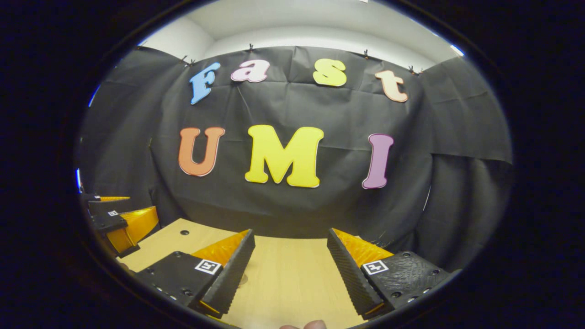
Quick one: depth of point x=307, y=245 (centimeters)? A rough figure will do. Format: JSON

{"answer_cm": 63}

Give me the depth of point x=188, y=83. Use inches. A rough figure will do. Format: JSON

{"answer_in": 23}

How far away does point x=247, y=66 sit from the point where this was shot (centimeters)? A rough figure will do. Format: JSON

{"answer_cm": 63}

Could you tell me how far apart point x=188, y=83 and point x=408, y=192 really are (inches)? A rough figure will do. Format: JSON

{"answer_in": 59}

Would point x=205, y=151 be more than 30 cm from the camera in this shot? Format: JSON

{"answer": true}

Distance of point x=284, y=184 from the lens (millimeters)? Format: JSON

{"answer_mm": 654}

